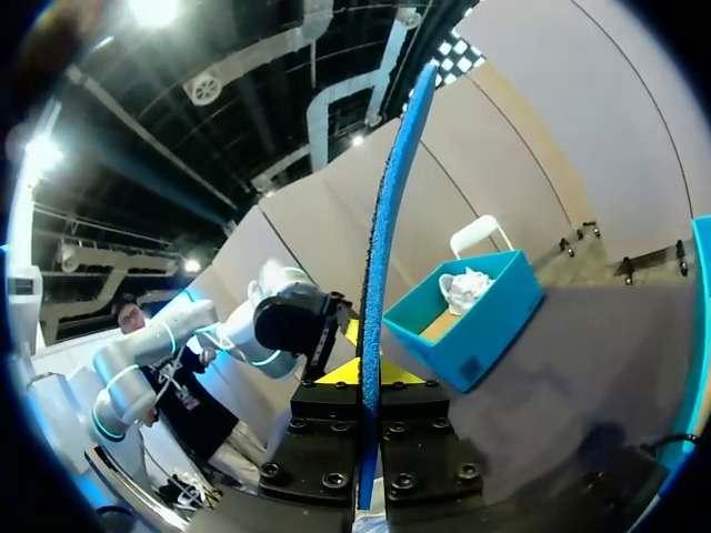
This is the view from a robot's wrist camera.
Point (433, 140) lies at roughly six feet from the camera.
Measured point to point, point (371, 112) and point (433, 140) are thirteen feet apart.
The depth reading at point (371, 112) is fifteen feet.
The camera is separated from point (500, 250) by six feet.
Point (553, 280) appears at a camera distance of five feet.
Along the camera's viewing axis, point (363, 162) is six feet out.
